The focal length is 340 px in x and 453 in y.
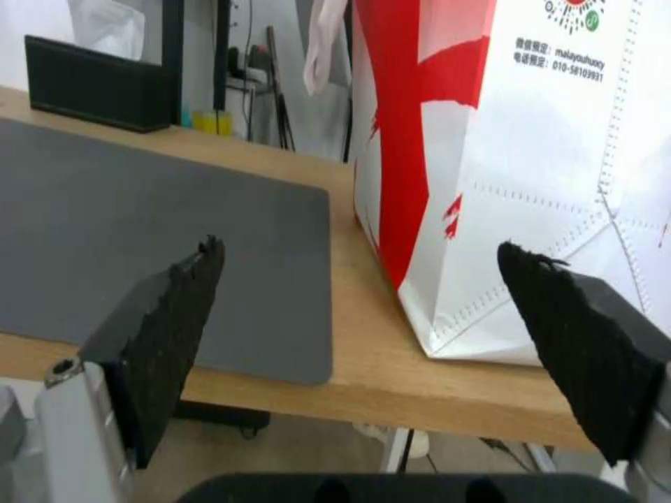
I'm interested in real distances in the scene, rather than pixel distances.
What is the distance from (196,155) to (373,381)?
0.48 meters

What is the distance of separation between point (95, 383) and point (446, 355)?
0.703 feet

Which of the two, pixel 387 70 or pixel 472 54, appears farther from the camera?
pixel 387 70

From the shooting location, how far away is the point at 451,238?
0.23 metres

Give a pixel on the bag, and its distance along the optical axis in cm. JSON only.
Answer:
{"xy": [531, 140], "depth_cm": 21.2}

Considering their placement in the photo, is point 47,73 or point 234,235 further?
point 47,73

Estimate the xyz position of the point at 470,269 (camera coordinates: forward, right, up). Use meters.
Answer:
(0.227, 0.090, -0.009)

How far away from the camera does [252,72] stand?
6.801ft

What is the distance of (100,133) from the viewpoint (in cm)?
59.4

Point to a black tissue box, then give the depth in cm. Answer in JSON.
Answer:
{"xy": [98, 87], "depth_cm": 61.3}

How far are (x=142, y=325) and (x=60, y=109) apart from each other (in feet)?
2.42

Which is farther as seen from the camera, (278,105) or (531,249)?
(278,105)

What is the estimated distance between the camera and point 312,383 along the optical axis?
0.20 meters

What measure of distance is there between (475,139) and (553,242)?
7.4 centimetres

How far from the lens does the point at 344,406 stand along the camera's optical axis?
8.29 inches

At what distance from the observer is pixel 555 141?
0.696ft

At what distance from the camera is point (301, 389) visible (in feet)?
0.68

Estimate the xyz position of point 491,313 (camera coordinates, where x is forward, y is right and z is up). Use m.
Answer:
(0.231, 0.107, -0.032)

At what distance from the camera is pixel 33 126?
493mm
